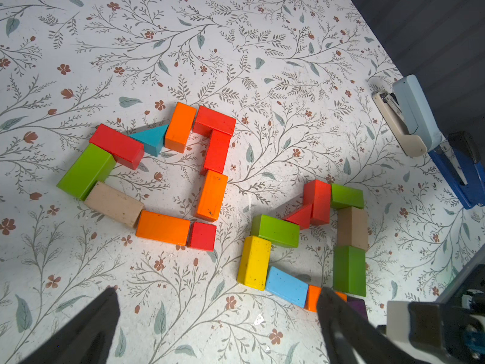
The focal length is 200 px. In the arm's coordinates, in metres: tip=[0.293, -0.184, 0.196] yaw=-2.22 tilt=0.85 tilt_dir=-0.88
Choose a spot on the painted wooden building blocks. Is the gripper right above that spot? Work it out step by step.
Painted wooden building blocks: pixel (162, 227)
Going straight down, the gripper lands at: (181, 274)
Error right in the image ≈ -0.029 m
Error up in the image ≈ 0.051 m
Image right, in the arm's axes = (cos(yaw), sin(yaw)) = (cos(-2.22), sin(-2.22)) = (-0.605, -0.797)
Image up, in the arm's axes = (-sin(yaw), cos(yaw)) = (0.797, -0.605)
Move = error right × image right + error up × image up = -0.029 × (-0.605, -0.797) + 0.051 × (0.797, -0.605) = (0.058, -0.008) m
Goal = tip + move = (0.293, -0.184) + (0.058, -0.008) = (0.351, -0.192) m
Length of the move = √(0.058² + (-0.008)²) = 0.059 m
Lined up (within 0.02 m)? 0.059 ≥ 0.02, so no
